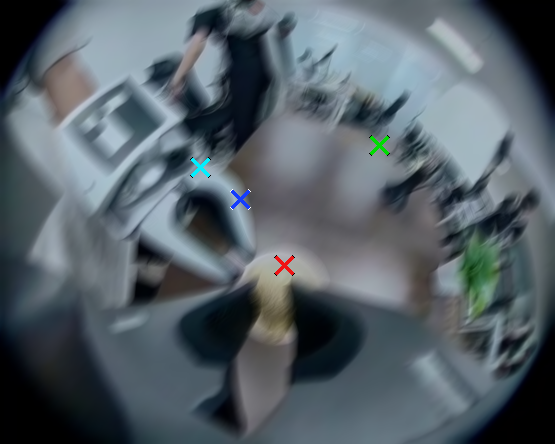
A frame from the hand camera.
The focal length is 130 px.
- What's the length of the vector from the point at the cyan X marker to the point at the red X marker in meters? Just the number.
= 0.124
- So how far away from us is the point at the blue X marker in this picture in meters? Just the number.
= 0.133
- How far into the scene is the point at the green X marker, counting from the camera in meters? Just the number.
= 2.115
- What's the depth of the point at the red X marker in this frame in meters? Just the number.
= 0.124
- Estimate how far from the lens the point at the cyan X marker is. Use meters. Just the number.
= 0.110
